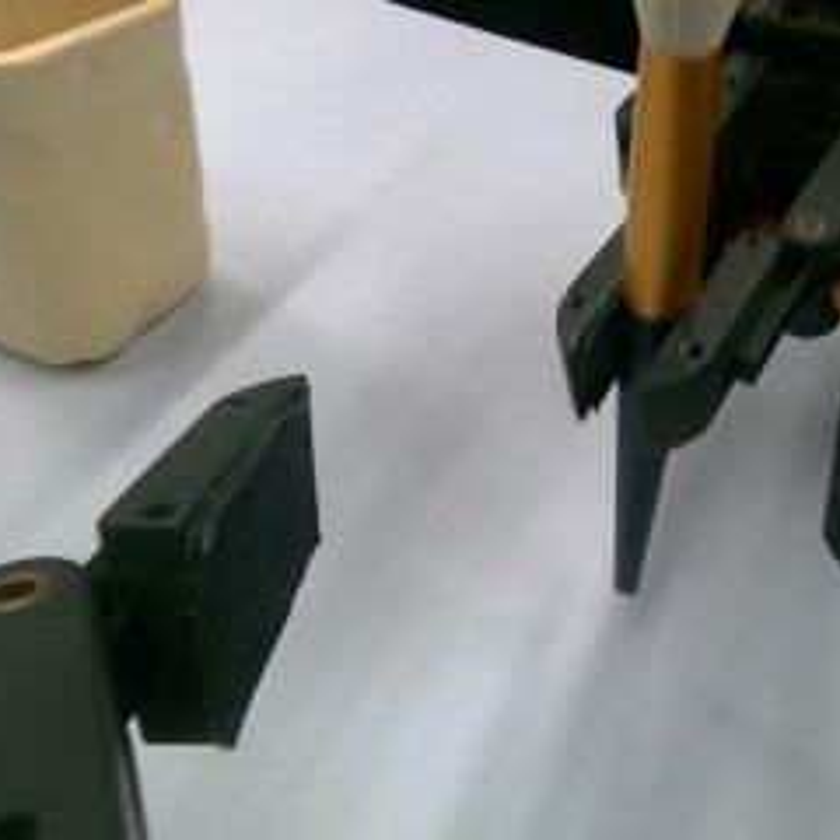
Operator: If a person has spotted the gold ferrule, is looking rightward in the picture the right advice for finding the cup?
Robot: no
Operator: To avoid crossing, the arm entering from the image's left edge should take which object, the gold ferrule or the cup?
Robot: the cup
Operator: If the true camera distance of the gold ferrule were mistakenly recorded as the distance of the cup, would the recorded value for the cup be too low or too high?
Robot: too low
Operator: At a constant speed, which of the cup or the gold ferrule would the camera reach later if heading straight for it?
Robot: the cup
